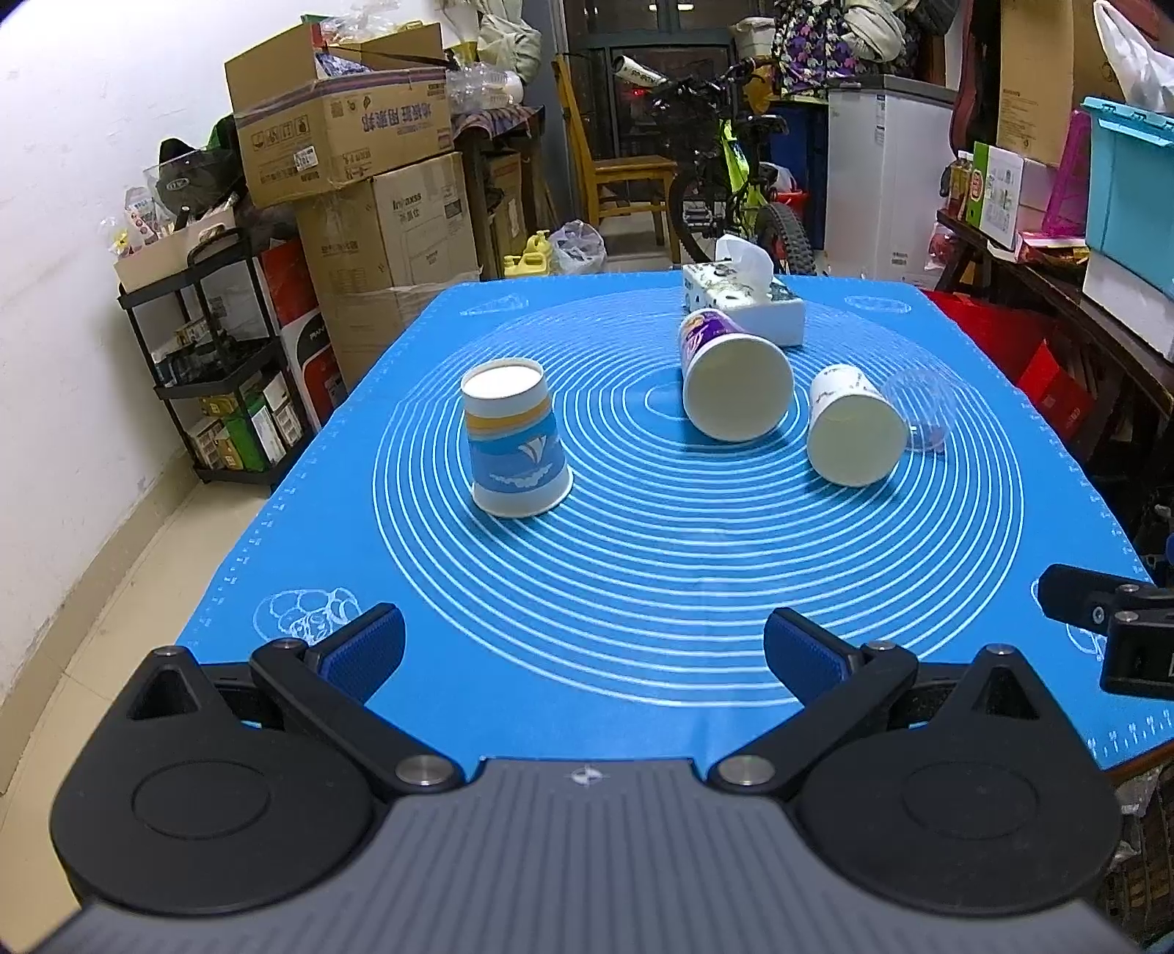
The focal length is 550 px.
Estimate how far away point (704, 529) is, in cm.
33.0
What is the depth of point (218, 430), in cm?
111.1
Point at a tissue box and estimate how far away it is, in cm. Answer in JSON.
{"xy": [776, 312], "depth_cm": 48.4}
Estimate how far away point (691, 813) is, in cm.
5.2
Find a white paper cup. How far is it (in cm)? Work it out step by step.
Position in the image: (511, 428)
Edge pixels: (508, 358), (525, 516)
Apparent span = sqrt((525 - 508)**2 + (516 - 358)**2) = 159 px
Actual span ~ 10.1 cm
Distance = focal length * actual span / apparent span = 550 * 10.1 / 159 = 34.9 cm
